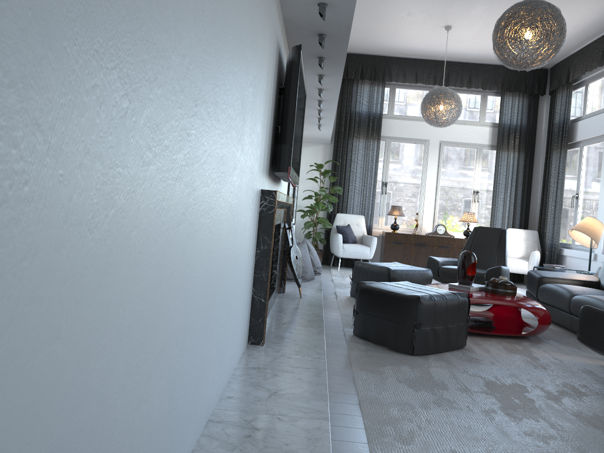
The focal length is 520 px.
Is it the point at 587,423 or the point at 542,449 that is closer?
the point at 542,449

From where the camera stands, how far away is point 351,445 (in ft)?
6.23

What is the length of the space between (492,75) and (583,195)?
226cm

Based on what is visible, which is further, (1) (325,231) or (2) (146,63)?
(1) (325,231)

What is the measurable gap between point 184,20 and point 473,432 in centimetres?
192

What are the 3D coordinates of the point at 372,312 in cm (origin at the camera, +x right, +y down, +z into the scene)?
(46, 70, 342)

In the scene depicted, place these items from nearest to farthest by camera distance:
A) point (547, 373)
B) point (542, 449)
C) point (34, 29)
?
point (34, 29), point (542, 449), point (547, 373)

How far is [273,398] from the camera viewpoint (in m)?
1.88

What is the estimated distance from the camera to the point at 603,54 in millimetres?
6374

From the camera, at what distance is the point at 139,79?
0.79 m

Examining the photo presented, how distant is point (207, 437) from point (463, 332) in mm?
2357

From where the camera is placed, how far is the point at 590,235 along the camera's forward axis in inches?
213

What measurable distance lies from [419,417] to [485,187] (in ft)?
21.3

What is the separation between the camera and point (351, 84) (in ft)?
26.4

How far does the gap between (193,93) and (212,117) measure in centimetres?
20

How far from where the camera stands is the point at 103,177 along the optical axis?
2.27 ft

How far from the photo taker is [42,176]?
539 mm

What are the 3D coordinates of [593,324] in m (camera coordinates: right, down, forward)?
(1.55, 0.63, 2.78)

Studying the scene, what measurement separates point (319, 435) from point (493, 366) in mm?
1886

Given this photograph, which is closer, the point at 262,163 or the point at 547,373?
the point at 262,163

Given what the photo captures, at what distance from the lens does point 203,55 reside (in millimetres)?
1172

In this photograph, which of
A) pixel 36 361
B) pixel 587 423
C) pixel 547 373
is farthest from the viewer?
pixel 547 373

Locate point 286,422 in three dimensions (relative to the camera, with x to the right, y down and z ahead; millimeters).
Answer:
(-50, 695, 1674)
